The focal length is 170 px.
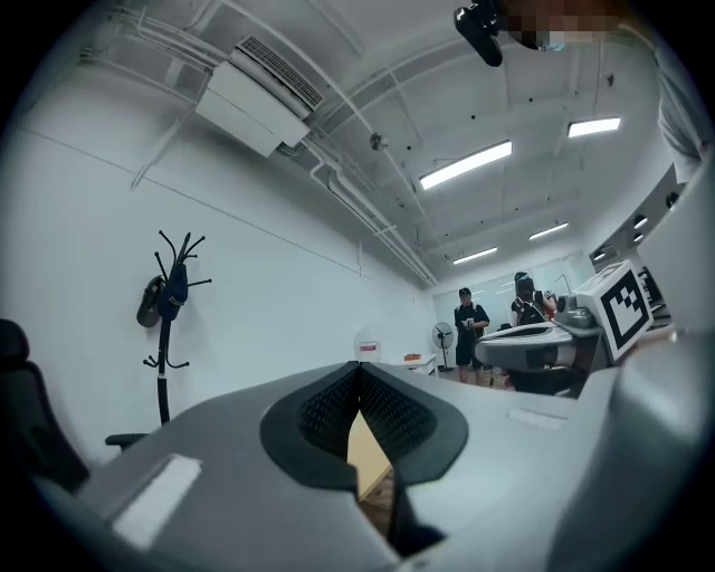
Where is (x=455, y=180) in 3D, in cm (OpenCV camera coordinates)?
(175.0, -186.4, 257.3)

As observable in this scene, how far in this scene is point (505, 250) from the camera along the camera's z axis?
4007 millimetres

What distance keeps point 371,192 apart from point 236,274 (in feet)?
7.267

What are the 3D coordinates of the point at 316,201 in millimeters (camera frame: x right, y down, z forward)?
(-572, -1069, 2079)

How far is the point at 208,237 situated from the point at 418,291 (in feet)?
16.405

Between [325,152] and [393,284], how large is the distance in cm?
265.1

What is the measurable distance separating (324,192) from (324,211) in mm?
384

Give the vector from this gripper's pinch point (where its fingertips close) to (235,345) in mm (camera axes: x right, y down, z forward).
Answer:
(-824, 367, 809)

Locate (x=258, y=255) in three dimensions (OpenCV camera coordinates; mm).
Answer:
(-822, -217, 1243)

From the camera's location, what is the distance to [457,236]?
4.245m

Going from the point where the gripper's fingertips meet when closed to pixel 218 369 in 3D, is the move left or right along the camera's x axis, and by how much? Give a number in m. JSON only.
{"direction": "left", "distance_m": 0.872}

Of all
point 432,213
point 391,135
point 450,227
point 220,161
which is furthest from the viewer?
point 450,227

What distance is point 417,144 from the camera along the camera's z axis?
1.943 metres

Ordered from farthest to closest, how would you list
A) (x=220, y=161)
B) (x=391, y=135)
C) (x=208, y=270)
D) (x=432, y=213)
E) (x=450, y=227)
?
(x=450, y=227) > (x=432, y=213) > (x=391, y=135) > (x=220, y=161) > (x=208, y=270)

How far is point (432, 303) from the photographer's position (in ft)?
17.344

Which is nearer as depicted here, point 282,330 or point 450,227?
point 282,330

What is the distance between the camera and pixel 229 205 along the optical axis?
1094 millimetres

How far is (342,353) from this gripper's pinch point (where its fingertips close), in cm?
176.4

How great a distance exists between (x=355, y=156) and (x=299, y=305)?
7.248ft

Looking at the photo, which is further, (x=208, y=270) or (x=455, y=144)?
(x=455, y=144)

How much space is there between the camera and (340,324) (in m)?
1.822

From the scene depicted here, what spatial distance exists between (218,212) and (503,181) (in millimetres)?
4464

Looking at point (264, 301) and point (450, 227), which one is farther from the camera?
point (450, 227)

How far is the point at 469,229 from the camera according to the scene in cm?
403.6

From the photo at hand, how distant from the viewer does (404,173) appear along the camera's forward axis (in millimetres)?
2422

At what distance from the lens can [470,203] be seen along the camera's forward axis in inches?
123.83

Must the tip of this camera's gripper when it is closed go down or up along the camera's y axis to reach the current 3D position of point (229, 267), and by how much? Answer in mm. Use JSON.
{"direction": "up", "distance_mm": 155}
